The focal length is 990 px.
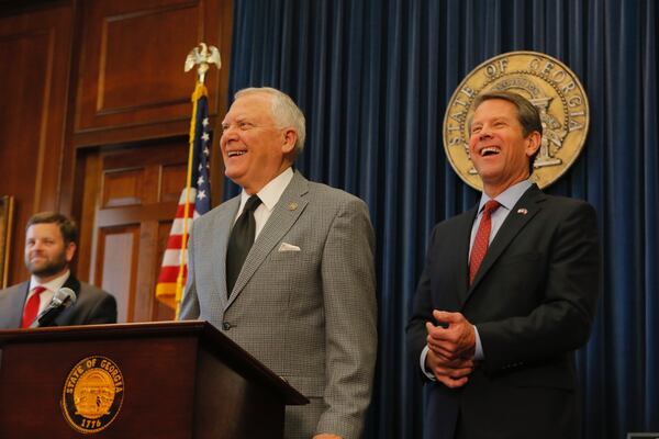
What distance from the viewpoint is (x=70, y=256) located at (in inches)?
211

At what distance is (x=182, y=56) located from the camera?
6348 mm

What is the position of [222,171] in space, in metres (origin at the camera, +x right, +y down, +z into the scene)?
(-0.65, -0.29, 5.96)

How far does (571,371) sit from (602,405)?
1.57m

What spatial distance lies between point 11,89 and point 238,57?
6.39 feet

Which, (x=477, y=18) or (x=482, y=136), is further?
(x=477, y=18)

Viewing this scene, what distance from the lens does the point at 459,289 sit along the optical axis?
3104 mm

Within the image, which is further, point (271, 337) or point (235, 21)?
point (235, 21)

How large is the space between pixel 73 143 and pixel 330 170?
2097 millimetres

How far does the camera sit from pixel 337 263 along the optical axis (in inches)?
112

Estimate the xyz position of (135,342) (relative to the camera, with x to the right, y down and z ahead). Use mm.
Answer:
(-429, 273, 2188)

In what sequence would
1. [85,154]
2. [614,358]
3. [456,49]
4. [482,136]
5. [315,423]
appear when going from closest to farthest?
[315,423]
[482,136]
[614,358]
[456,49]
[85,154]

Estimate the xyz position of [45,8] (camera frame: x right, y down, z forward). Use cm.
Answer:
(-201, -150, 702)

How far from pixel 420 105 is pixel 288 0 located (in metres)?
1.18

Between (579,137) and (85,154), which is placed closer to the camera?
(579,137)

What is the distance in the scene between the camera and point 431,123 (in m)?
5.23

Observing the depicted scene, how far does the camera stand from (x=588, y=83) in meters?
4.80

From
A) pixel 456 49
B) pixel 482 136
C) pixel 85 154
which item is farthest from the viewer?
pixel 85 154

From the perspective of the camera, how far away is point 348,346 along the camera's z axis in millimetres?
2732

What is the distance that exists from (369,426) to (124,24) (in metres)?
3.29

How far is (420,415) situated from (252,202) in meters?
2.13

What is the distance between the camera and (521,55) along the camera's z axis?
498 cm

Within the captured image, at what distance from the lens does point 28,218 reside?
6.68 m
